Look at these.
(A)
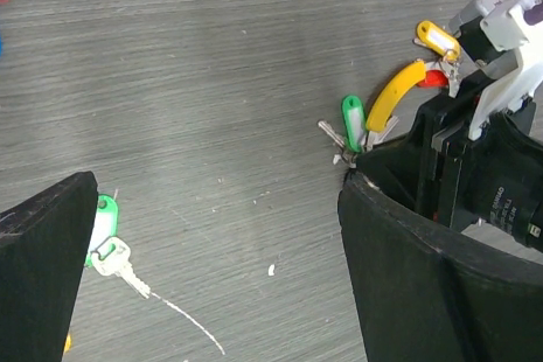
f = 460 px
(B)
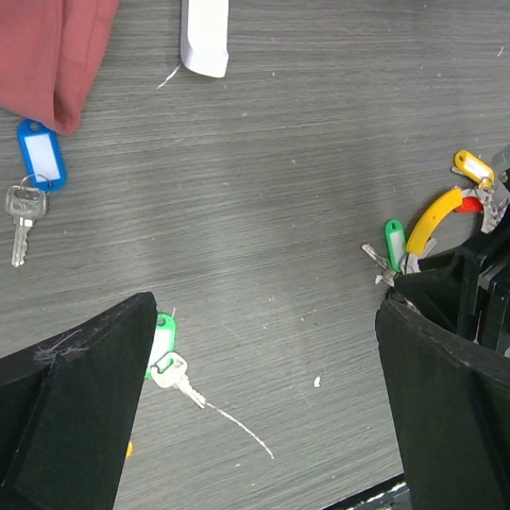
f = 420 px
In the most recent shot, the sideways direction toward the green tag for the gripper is left.
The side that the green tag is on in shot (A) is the left.
